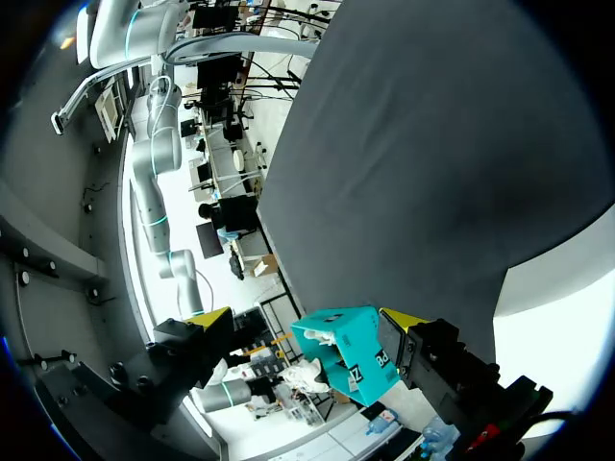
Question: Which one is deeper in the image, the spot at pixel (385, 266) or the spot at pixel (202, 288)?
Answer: the spot at pixel (202, 288)

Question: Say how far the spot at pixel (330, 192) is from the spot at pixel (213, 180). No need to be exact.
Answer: roughly 10 feet

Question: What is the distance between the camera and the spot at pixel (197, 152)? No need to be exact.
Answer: roughly 12 feet

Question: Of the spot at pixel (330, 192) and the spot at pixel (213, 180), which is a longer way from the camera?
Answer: the spot at pixel (213, 180)

